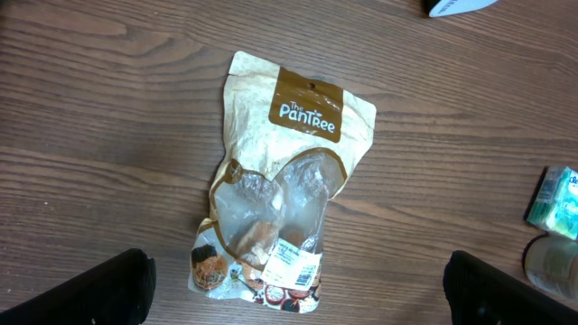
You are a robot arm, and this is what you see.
where's the white barcode sticker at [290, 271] relative to the fingertips? xyz in cm, axes x right, y down, z forward
=> (0.1, 6.5, 17.1)
Determine the vector, in cm, from the camera's origin to the green packet, with components along x right, y down, z forward.
=> (30.9, 6.2, 34.1)
